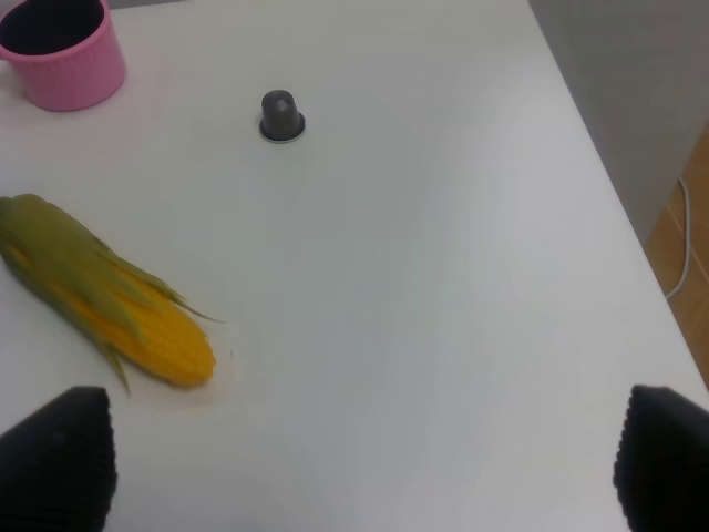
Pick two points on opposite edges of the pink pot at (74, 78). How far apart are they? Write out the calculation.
Physical span ≈ 7.8 cm
Opposite edges: (25, 85), (117, 43)
Span in the image = √((117 - 25)² + (85 - 43)²) = 101 px
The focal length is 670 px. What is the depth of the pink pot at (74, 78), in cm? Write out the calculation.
Depth = focal length × physical span / span in the image = 670 × 7.8 / 101 = 51.7 cm
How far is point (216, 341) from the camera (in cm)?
42.1
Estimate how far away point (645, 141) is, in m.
0.971
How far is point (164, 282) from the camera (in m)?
0.446
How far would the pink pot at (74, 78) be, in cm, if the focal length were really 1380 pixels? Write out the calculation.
Depth = focal length × physical span / span in the image = 1380 × 7.8 / 101 = 106.6 cm
